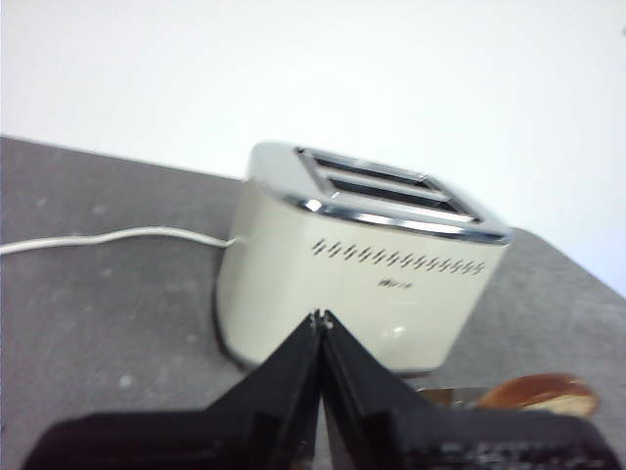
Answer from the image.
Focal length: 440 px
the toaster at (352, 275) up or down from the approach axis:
down
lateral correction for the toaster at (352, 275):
right
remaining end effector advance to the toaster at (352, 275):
8.5 in
